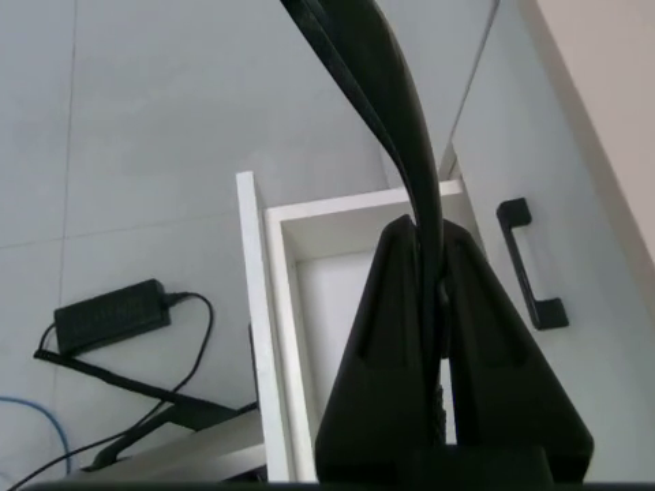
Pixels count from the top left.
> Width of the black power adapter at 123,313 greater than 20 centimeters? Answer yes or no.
no
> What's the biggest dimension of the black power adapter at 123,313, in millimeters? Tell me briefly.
A ruler laid along the black power adapter at 123,313 would read about 223 millimeters.
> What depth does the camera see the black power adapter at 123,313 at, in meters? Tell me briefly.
The black power adapter at 123,313 appears at a camera distance of 0.905 meters.
